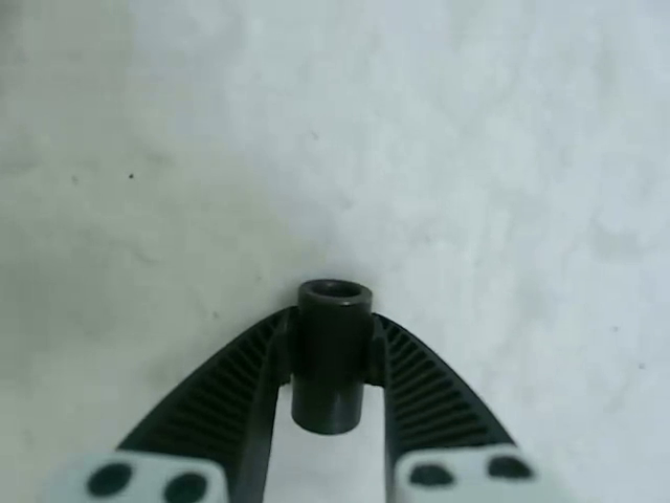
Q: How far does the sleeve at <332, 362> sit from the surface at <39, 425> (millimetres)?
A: 84 mm
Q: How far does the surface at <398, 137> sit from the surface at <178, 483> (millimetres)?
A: 83 mm
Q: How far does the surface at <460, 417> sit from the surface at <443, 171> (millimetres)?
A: 56 mm
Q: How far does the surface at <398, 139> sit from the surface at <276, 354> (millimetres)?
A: 57 mm
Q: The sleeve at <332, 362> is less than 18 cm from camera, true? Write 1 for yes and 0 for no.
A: 1
